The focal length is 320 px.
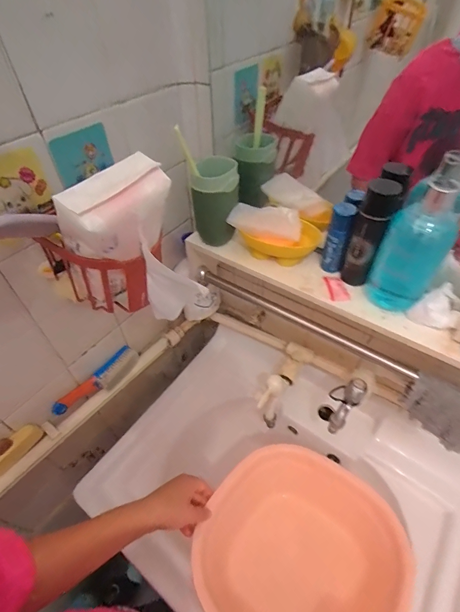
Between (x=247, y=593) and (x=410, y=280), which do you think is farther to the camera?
(x=247, y=593)

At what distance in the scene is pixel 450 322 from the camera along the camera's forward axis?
391 millimetres

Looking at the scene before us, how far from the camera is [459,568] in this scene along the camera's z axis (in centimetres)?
49.9

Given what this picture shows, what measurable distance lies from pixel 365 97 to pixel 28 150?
1206 mm

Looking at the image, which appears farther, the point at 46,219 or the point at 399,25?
the point at 399,25

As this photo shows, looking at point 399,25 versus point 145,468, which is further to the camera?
point 399,25

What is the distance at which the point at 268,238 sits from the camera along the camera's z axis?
0.459m

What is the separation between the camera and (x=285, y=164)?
2.156 feet

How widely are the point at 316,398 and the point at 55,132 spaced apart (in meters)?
0.633

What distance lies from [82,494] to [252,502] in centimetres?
30.2

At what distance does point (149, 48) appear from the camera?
42.3cm

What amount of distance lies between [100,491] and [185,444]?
176 mm

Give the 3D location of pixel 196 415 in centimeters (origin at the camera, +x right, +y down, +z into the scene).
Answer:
(-7.1, 23.4, 69.2)

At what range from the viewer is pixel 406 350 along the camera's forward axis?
546 millimetres

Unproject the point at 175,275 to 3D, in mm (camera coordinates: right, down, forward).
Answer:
(-61, -34, 363)

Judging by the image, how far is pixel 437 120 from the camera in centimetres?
78.7

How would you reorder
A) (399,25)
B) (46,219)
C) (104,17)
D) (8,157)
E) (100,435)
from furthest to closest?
1. (399,25)
2. (100,435)
3. (104,17)
4. (8,157)
5. (46,219)

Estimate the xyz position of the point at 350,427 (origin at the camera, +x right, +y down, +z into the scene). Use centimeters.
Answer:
(24.6, 24.8, 66.1)

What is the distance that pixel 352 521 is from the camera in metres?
0.515

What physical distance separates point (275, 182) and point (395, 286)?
25.6 centimetres

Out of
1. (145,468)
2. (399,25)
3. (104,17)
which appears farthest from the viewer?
(399,25)

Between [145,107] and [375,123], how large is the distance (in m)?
0.683

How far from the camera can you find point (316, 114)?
59.9 centimetres
